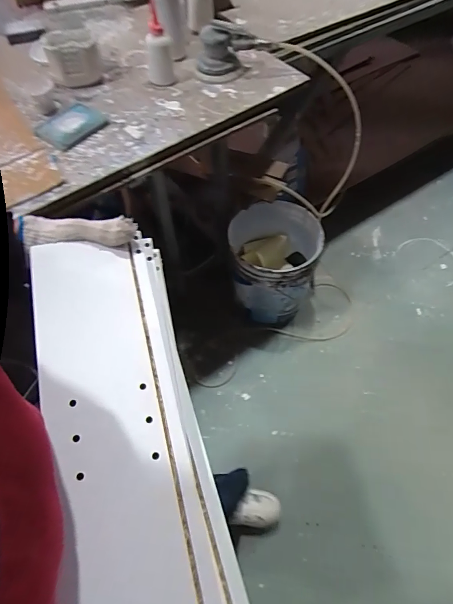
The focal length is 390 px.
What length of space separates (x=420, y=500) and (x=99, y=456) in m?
1.183

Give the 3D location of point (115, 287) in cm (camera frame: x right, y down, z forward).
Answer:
(-12.0, -1.5, 42.2)

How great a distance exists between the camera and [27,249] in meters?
0.428

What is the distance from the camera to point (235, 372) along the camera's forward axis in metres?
1.325

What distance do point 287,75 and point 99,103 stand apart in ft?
1.358

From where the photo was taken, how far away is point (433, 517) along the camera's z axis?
1155 mm

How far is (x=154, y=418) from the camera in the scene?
1.171 feet

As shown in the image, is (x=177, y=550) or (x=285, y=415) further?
(x=285, y=415)

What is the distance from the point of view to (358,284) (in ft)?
4.917

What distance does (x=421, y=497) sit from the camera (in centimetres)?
117.8

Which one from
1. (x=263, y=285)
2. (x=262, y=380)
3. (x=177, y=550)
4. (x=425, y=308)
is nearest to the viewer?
(x=177, y=550)

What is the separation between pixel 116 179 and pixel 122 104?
0.212 meters

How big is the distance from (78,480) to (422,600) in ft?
3.760

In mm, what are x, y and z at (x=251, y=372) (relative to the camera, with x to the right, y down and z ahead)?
(87, 240, 1326)

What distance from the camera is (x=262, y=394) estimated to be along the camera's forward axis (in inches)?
51.01

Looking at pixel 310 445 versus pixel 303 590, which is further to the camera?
pixel 310 445

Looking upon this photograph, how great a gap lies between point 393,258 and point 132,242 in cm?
138.9

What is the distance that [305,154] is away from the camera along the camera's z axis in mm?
1277

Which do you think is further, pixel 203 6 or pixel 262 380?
pixel 262 380

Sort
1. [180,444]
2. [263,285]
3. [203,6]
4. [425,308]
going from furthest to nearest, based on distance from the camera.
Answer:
[425,308], [263,285], [203,6], [180,444]

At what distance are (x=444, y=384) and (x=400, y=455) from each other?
1.066 ft

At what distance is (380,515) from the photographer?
1.137 meters

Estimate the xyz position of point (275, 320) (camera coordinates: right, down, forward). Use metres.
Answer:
(0.172, 0.066, 1.367)
